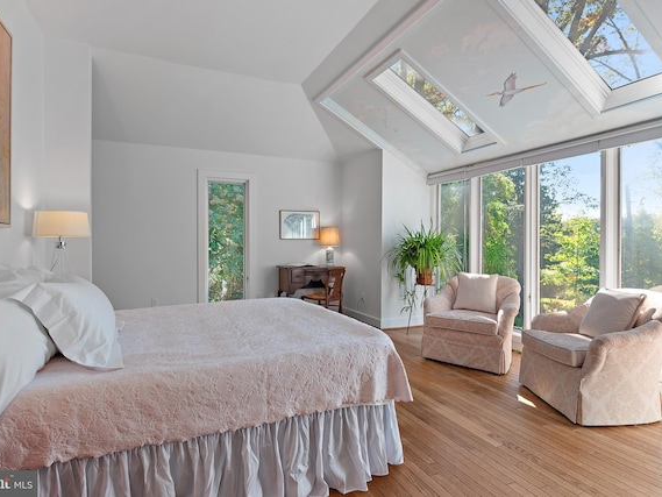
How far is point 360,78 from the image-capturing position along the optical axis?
12.8 ft

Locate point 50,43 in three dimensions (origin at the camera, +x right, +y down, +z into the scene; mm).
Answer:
(-2460, -1796, 3198)

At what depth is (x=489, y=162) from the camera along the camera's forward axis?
14.3ft

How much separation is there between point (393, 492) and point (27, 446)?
1.53 metres

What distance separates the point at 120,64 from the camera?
147 inches

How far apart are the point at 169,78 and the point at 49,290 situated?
328 centimetres

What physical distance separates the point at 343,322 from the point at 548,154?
9.55 ft

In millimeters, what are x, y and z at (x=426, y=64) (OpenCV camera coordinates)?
(879, -1693, 3373)

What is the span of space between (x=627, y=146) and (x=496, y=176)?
1413mm

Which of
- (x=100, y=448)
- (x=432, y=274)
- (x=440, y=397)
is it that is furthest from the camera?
(x=432, y=274)

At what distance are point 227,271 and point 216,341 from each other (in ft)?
11.8

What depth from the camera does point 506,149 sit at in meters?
4.01

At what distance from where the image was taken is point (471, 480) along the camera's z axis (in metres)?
1.89

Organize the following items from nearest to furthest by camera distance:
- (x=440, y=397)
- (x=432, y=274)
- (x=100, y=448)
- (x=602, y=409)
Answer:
(x=100, y=448)
(x=602, y=409)
(x=440, y=397)
(x=432, y=274)

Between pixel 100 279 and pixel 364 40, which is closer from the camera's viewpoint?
pixel 364 40

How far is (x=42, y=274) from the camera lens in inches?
80.0

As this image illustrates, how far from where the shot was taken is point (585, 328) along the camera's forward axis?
2931 mm

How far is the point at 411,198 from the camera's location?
524 centimetres

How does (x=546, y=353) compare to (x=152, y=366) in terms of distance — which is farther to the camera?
(x=546, y=353)

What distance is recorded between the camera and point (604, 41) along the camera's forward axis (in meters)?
2.69

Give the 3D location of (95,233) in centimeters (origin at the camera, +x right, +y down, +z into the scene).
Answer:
(-295, -19, 458)

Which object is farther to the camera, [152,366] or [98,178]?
[98,178]

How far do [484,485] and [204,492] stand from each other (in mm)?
1349
